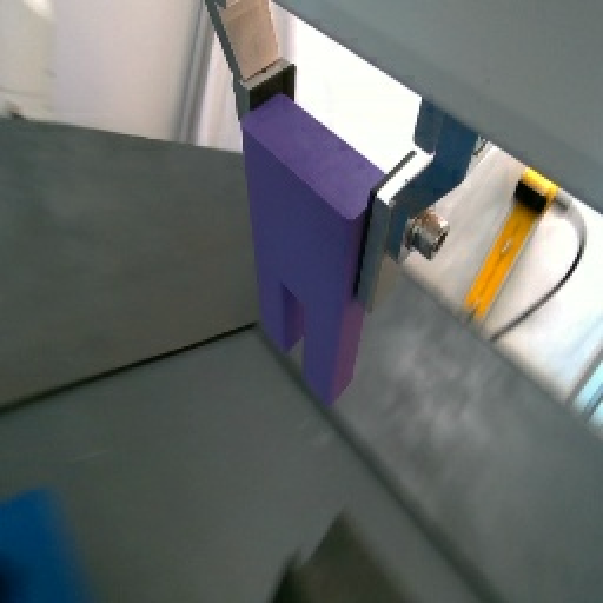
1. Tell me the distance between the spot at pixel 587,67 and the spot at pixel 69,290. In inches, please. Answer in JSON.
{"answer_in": 16.8}
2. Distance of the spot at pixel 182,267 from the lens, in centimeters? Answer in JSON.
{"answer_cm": 48.5}
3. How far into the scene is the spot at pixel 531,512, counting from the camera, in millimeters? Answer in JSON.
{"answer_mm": 421}
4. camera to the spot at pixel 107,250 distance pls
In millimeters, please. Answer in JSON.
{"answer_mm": 412}
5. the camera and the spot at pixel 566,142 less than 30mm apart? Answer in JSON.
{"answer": false}
